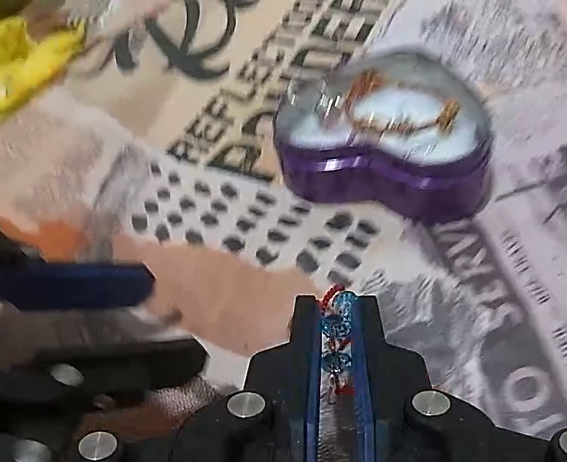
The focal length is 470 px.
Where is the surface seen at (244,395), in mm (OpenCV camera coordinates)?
(-7, 30, 82)

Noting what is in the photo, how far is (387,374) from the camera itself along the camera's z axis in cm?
8.7

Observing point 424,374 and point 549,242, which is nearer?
point 424,374

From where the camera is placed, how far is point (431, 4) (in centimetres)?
29.9

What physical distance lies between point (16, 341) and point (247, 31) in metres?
0.259

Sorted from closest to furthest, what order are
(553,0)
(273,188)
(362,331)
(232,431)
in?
(232,431)
(362,331)
(273,188)
(553,0)

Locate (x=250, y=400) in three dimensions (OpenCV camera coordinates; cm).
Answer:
(-0.6, 3.0, 8.1)

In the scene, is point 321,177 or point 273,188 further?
point 273,188

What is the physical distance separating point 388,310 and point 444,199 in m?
0.053

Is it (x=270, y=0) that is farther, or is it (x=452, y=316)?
(x=270, y=0)

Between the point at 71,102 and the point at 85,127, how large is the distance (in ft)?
0.102

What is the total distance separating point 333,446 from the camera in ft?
0.477

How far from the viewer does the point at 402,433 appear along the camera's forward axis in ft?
0.239

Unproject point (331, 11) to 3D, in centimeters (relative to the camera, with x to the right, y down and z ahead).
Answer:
(3.3, -15.8, 31.6)

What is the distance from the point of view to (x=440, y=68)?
222mm

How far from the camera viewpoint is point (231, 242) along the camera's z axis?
0.211 meters

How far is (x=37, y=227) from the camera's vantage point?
20.2 cm

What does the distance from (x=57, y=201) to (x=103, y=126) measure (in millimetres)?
61

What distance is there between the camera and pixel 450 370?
0.150 m

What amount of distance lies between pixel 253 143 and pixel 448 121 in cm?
10.8

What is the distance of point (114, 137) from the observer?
256 millimetres

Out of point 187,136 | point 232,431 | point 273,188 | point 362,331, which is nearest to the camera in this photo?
point 232,431

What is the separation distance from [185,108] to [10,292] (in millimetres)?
177
